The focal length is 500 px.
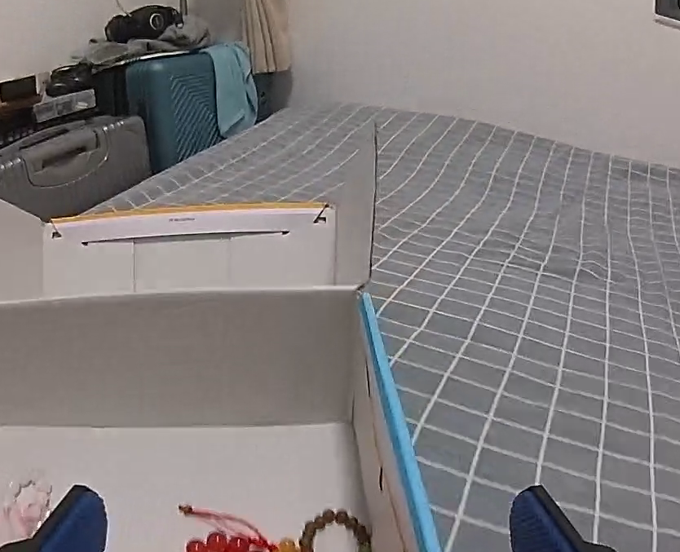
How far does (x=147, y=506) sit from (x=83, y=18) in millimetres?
1183

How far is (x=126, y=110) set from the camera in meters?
1.044

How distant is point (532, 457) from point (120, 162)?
94.9cm

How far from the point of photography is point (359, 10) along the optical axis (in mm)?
1220

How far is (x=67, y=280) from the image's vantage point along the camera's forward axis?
52.1 centimetres

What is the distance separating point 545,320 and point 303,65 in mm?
1100

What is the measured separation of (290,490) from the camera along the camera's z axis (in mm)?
318

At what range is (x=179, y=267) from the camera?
21.25 inches

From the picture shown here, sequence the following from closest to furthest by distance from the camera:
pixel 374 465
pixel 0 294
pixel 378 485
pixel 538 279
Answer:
pixel 378 485, pixel 374 465, pixel 0 294, pixel 538 279

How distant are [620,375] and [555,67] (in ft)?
2.995

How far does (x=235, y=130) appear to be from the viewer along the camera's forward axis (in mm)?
1261

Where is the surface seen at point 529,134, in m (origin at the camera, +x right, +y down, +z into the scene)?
(0.473, -0.365, 1.169)

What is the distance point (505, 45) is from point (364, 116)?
40.9cm

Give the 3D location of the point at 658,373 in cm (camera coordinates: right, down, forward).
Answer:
(34.6, 9.1, 45.8)

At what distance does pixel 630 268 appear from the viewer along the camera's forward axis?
2.285 feet

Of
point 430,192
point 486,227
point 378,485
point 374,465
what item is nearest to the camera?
point 378,485

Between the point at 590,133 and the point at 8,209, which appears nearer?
the point at 8,209

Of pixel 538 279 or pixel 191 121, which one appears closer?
pixel 538 279

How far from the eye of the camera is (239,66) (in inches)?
47.68

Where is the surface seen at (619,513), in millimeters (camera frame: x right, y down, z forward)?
(207, 163, 294)

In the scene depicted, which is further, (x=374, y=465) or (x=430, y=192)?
(x=430, y=192)

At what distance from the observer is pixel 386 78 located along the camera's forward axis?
127.9 centimetres
